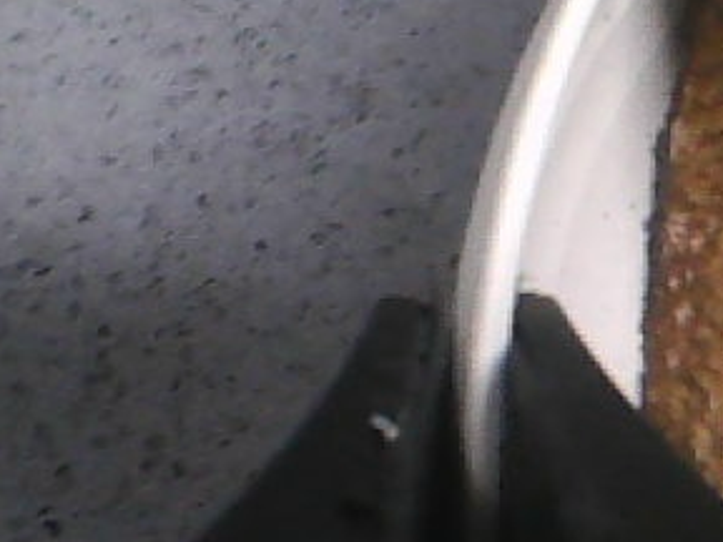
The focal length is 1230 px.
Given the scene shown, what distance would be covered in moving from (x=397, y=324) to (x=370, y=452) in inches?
1.03

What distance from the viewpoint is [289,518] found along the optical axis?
83 millimetres

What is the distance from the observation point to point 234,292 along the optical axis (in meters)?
0.22

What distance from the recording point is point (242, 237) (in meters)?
0.23

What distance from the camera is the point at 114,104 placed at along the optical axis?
0.714 feet

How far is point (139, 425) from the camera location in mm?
210

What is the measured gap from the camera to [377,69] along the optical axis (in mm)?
245

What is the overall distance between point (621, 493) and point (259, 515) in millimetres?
24

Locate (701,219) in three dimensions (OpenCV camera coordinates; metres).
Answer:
(0.043, -0.006, 0.153)

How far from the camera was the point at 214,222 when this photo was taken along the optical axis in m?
0.22

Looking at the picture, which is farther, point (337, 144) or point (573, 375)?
point (337, 144)

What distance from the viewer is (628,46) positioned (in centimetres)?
15.4

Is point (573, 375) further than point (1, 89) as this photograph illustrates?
No

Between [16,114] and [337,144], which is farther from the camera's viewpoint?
[337,144]

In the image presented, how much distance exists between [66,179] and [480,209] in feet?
0.36

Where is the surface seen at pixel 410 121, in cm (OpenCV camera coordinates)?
(1.0, -3.0, 24.7)

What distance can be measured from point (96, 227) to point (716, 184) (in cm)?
10.7

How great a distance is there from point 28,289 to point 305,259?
0.162ft

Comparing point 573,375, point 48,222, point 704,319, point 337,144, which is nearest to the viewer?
point 573,375

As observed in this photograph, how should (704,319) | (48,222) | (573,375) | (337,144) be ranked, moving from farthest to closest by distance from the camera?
1. (337,144)
2. (48,222)
3. (704,319)
4. (573,375)

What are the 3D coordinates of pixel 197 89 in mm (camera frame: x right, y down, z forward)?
(-30, -33, 225)

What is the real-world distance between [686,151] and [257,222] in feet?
0.31

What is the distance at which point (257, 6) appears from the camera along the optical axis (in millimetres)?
234
